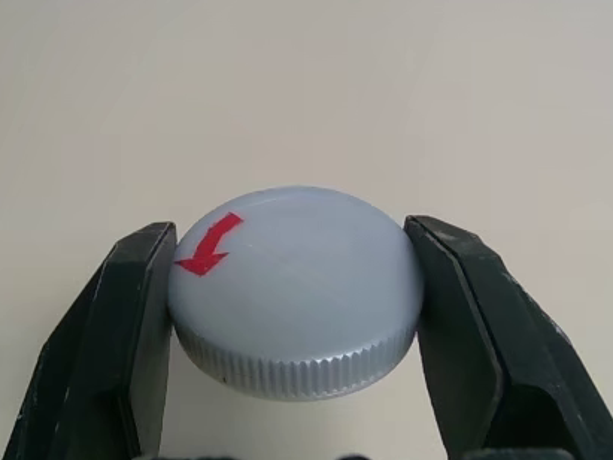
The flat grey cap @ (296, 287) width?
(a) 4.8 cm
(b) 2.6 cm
(a)
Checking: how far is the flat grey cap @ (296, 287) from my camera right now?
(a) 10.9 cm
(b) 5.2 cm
(a)
